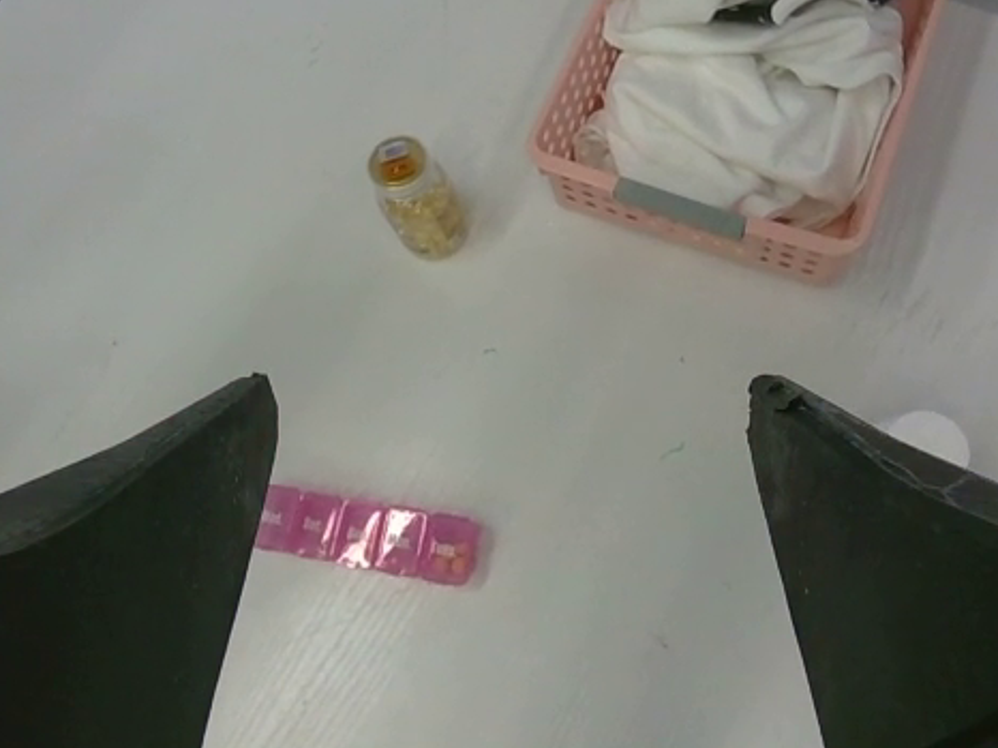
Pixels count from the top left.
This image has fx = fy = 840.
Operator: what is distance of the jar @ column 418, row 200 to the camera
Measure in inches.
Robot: 21 inches
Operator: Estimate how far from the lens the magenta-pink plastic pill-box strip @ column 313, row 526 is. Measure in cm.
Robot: 51 centimetres
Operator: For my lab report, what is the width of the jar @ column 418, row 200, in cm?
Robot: 4 centimetres
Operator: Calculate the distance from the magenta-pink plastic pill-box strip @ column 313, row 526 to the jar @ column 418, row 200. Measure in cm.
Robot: 21 centimetres
